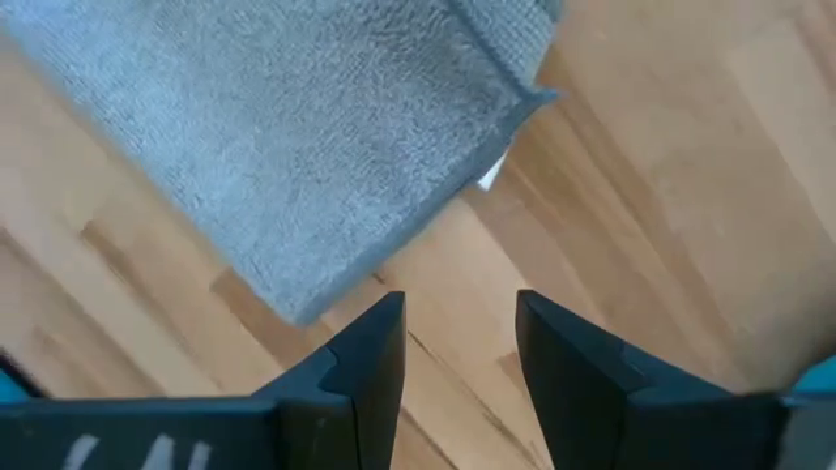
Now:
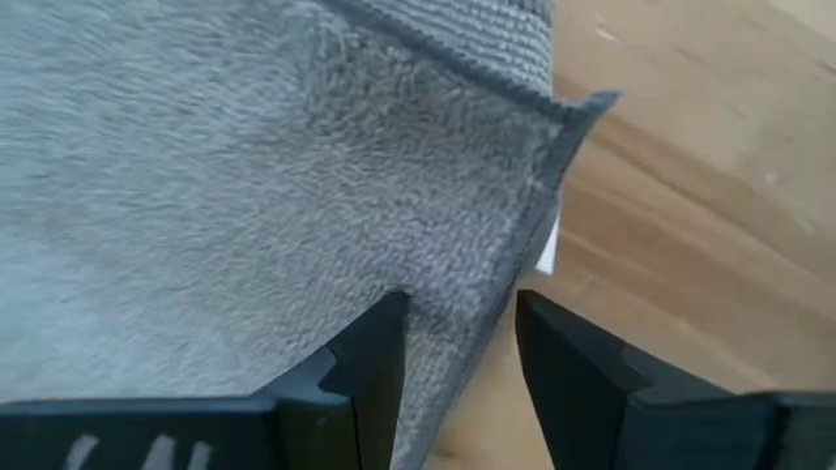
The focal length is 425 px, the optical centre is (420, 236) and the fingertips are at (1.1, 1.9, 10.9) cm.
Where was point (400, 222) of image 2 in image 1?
[401, 117]
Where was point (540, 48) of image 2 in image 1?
[539, 36]
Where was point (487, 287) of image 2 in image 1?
[439, 185]
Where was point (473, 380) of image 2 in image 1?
[409, 245]
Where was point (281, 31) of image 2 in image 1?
out of view
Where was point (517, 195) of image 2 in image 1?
[482, 132]
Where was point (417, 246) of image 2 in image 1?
[406, 138]
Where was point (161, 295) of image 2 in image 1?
[226, 98]
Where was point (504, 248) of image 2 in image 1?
[460, 164]
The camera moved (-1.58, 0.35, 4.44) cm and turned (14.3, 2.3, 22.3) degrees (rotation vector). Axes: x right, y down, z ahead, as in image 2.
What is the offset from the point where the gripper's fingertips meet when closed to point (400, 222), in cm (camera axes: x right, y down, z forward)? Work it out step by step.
Match in image 1: (401, 117)
Lens distortion: small
Corrected for the turn = (401, 117) rotated by (-14.3, -2.3, -22.3) degrees = (363, 242)
Shift in x = 363 − 400 = -37 px
Pixels from centre = 363 − 420 = -57 px
Depth = (focal length × move right − pixels from centre × move ahead) ÷ shift = (425 × (-1.58) − (-57) × 4.44) ÷ (-37) = (-671.5 − (-253.08)) ÷ (-37) = -418.42 ÷ (-37) = 11.3 cm
Right of the camera = (x − centre x) × depth ÷ focal length = (400 − 420) × 11.3 ÷ 425 = -0.5 cm
Down from the camera = (y − centre y) × depth ÷ focal length = (222 − 236) × 11.3 ÷ 425 = -0.4 cm
Offset = (right, down, depth) − fingertips = (-0.5, -0.4, 11.3) − (1.1, 1.9, 10.9) = (-1.6, -2.3, 0.4) cm
Between the fingers? no
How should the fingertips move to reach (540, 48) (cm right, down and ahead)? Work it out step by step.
Match in image 1: (539, 36)
Lens distortion: small
Corrected for the turn = (539, 36) rotated by (-14.3, -2.3, -22.3) degrees = (454, 129)
Shift in x = 454 − 540 = -86 px
Pixels from centre = 454 − 420 = 34 px
Depth = (focal length × move right − pixels from centre × move ahead) ÷ shift = (425 × (-1.58) − 34 × 4.44) ÷ (-86) = (-671.5 − 150.96) ÷ (-86) = -822.46 ÷ (-86) = 9.6 cm
Right of the camera = (x − centre x) × depth ÷ focal length = (540 − 420) × 9.6 ÷ 425 = 2.7 cm
Down from the camera = (y − centre y) × depth ÷ focal length = (48 − 236) × 9.6 ÷ 425 = -4.2 cm
Offset = (right, down, depth) − fingertips = (2.7, -4.2, 9.6) − (1.1, 1.9, 10.9) = (1.6, -6.1, -1.3) cm
Between the fingers? no
